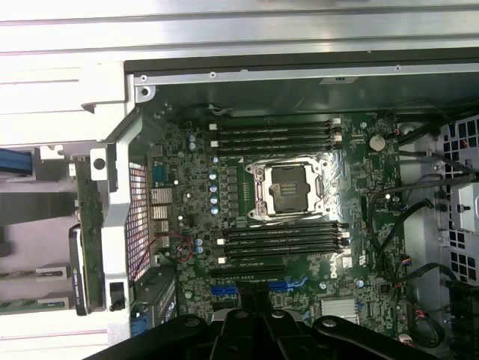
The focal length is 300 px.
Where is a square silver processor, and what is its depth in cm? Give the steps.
Pixel: (288, 185)
Endpoints: (285, 160), (291, 217)
Size in the image = √((291 - 285)² + (217 - 160)²) = 57 px
True size ≈ 7.0 cm
Depth = focal length · true size / size in the image = 300 · 7.0 / 57 = 36.8 cm
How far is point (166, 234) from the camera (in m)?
0.345
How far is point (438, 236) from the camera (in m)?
0.378
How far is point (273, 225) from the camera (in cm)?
35.9
